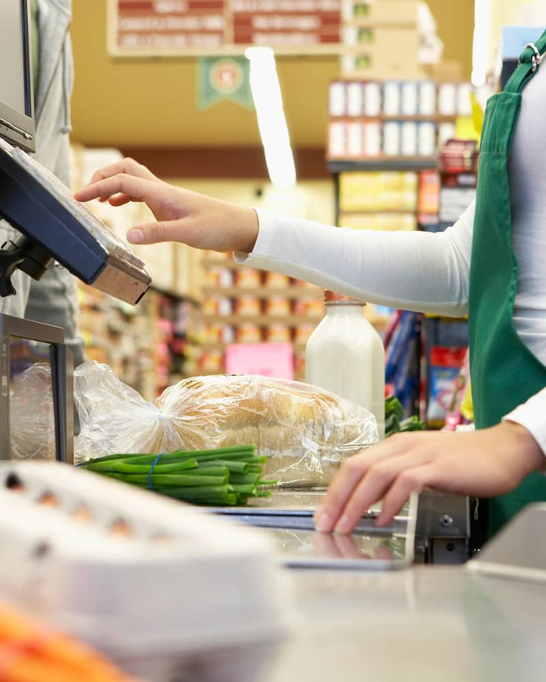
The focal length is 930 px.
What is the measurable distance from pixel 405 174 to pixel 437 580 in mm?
6078

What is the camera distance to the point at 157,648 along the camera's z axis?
15.4 inches

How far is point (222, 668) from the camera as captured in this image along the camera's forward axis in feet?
1.35

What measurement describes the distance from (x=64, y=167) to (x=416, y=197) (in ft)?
15.6

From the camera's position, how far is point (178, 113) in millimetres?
11086

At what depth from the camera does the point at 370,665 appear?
1.64 feet

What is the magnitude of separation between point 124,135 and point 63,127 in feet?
33.8

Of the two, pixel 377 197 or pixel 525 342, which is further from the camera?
pixel 377 197

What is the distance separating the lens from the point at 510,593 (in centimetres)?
68

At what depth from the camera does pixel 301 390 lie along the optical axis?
1534mm

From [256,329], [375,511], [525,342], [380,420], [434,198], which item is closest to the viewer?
[375,511]

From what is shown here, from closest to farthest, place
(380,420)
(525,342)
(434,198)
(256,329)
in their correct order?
(525,342)
(380,420)
(434,198)
(256,329)

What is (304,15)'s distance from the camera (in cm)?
593

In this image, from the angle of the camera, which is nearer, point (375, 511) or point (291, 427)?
point (375, 511)

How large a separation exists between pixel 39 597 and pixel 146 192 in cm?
95

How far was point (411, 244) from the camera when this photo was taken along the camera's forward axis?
1.58 meters

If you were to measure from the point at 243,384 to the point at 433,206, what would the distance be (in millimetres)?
4901

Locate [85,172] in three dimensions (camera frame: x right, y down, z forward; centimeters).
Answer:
(-159, -143, 784)

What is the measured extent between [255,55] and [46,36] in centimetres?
472

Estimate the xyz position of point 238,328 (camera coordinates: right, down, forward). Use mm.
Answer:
(-361, -132, 9688)

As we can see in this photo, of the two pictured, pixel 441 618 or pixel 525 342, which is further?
pixel 525 342

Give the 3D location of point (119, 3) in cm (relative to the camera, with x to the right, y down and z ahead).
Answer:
(-99, -218, 598)

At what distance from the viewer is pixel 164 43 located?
602cm
